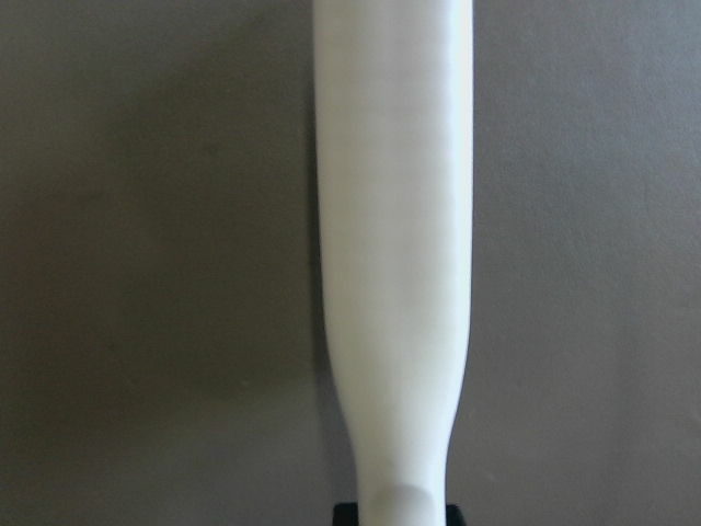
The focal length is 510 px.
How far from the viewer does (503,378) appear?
0.209 metres

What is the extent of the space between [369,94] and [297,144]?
0.086 metres

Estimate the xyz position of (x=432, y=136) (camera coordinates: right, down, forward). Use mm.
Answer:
(17, -27, 110)

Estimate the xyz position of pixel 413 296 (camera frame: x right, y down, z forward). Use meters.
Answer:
(0.013, 0.008, 0.110)

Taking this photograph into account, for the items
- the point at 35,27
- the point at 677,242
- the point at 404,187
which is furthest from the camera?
the point at 677,242

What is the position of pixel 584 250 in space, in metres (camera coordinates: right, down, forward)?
(0.093, -0.004, 0.204)

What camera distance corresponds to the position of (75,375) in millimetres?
198

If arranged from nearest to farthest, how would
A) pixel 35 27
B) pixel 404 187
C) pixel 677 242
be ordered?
1. pixel 404 187
2. pixel 35 27
3. pixel 677 242

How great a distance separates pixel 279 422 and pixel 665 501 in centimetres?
17.1

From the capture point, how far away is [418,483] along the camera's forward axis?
11.2 centimetres

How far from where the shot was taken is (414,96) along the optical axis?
109 mm

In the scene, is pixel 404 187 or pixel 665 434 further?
pixel 665 434

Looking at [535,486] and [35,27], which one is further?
[535,486]

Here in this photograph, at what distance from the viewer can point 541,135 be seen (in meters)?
0.197

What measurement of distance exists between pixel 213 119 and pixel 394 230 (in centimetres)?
11.1

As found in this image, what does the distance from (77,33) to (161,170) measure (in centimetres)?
5.6

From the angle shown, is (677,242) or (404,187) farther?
(677,242)

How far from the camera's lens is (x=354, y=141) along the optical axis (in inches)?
4.37

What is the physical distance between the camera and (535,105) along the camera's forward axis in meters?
0.195

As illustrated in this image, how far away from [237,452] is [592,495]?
15.2 cm

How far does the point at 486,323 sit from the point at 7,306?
0.615ft

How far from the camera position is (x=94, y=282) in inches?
7.64

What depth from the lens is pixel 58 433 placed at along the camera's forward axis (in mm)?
201
